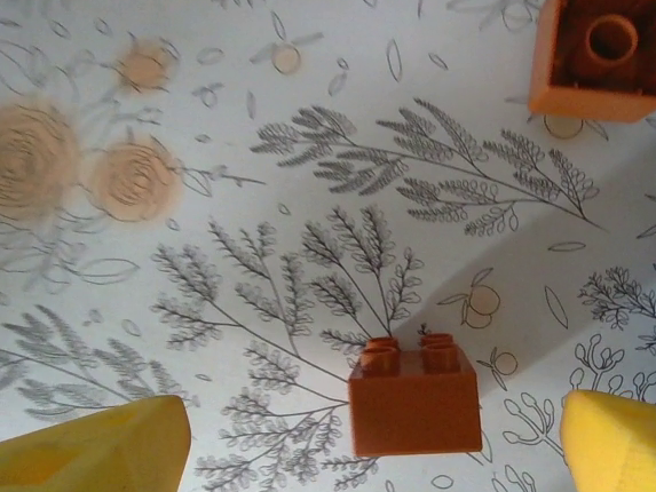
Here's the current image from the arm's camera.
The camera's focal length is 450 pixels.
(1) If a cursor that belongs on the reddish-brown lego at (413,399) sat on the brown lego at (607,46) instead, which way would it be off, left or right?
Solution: right
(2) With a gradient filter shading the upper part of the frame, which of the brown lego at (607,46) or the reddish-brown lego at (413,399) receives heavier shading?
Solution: the brown lego
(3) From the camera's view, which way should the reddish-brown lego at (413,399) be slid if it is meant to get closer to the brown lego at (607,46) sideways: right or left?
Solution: right
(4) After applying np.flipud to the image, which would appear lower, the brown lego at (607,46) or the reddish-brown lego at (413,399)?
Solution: the brown lego
